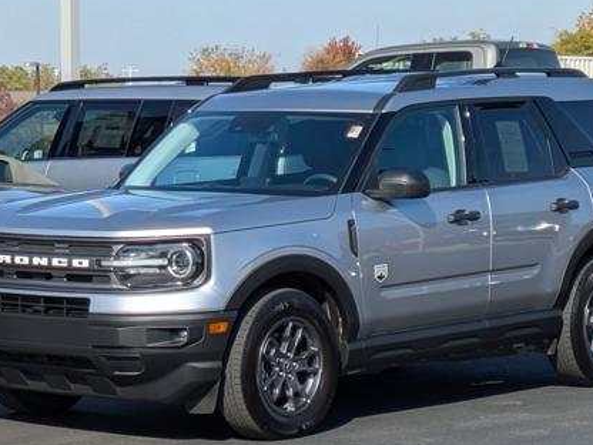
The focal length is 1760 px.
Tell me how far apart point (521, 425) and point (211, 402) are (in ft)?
6.06

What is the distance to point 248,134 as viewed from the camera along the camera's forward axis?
1032 centimetres

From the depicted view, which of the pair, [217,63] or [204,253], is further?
[217,63]

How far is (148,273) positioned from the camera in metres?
8.98

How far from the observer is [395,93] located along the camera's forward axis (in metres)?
10.2

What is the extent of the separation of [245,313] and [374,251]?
950 millimetres

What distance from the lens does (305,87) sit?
10.6 meters

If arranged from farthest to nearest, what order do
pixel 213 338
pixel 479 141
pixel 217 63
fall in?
pixel 217 63
pixel 479 141
pixel 213 338

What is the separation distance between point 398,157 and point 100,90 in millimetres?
7780

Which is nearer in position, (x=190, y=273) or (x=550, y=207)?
(x=190, y=273)

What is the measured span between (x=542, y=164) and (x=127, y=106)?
703 centimetres

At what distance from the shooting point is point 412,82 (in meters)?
10.4

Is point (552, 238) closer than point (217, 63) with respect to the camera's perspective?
Yes

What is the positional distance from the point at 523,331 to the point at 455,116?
1.37m

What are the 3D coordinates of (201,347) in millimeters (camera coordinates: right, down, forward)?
(-482, 634, 8940)

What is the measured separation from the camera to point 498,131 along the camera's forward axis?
10.8m

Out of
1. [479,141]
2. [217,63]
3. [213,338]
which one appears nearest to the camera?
[213,338]

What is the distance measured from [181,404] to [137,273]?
0.73 m

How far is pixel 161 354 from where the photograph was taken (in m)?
8.89

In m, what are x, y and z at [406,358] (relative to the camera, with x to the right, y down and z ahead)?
(0.63, 0.78, 10.04)

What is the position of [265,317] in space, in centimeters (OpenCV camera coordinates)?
(-16, 50, 919)

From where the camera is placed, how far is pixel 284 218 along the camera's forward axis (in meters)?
9.39

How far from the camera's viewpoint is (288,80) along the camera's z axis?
37.0 feet
